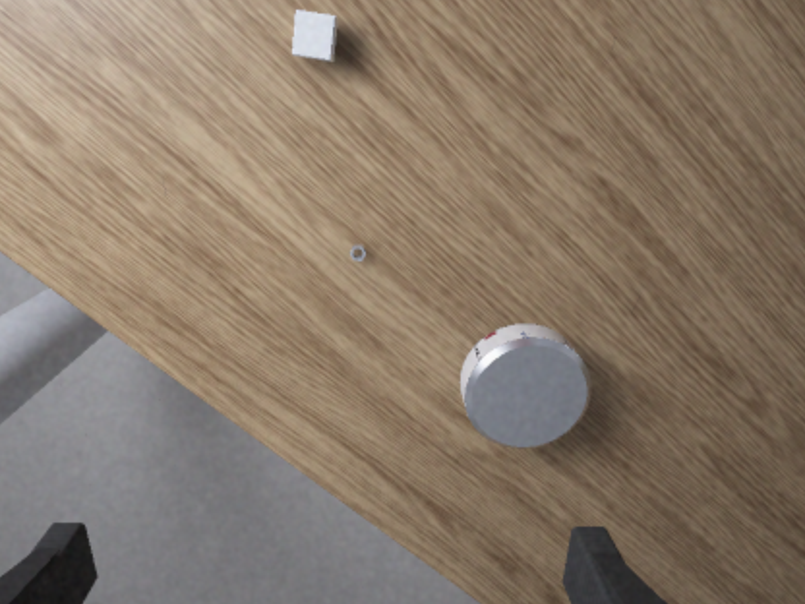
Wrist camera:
lateral correction for the can at (525, 386):
right
hand-frame displacement to the block at (314, 35) (centimeters; positive means right and up and forward):
(-2.3, +12.7, +27.1)
the surface at (751, 366) left or right of hand:
right
